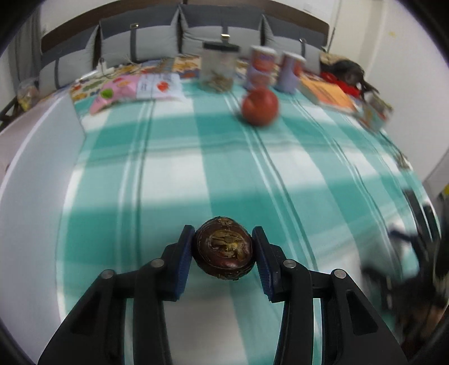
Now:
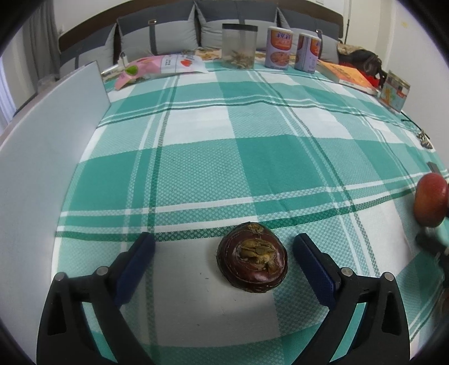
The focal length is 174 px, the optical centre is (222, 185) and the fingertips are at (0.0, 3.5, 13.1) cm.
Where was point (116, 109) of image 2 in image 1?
[92, 144]
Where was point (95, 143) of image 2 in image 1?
[75, 193]
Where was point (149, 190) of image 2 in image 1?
[135, 252]
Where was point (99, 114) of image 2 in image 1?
[75, 152]
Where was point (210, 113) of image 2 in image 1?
[185, 158]
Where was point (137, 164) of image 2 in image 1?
[119, 225]
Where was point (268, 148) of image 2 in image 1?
[238, 206]
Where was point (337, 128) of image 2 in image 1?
[310, 170]
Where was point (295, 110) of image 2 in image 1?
[269, 151]
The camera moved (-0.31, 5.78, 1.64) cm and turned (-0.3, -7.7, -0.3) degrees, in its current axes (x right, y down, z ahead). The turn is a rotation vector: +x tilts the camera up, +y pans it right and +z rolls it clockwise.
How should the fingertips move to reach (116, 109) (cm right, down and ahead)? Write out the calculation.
Match in image 1: (92, 144)
Lens distortion: too large to triangulate
Depth by eye ~ 23.8 cm
Right of the camera ~ -18.3 cm
Down from the camera ~ -13.2 cm
From the fingertips = (right, down, depth) - fingertips = (-18.3, -13.2, 23.8) - (0.0, 3.5, 13.1) = (-18.3, -16.7, 10.7) cm
Would closing now pinch that exact spot? no
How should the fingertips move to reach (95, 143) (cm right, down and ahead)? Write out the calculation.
Match in image 1: (75, 193)
Lens distortion: too large to triangulate
Depth by eye ~ 18.3 cm
Right of the camera ~ -17.0 cm
Down from the camera ~ -5.7 cm
From the fingertips = (right, down, depth) - fingertips = (-17.0, -5.7, 18.3) - (0.0, 3.5, 13.1) = (-17.0, -9.2, 5.2) cm
Would closing now pinch that exact spot? no
